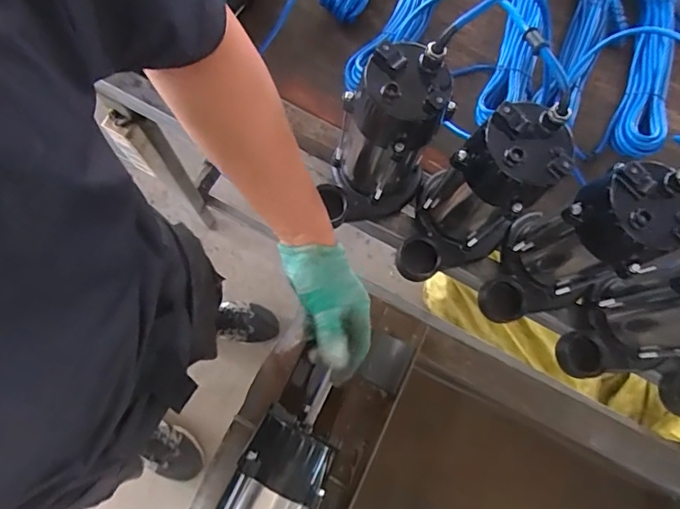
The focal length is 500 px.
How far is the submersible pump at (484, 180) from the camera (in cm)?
55.4
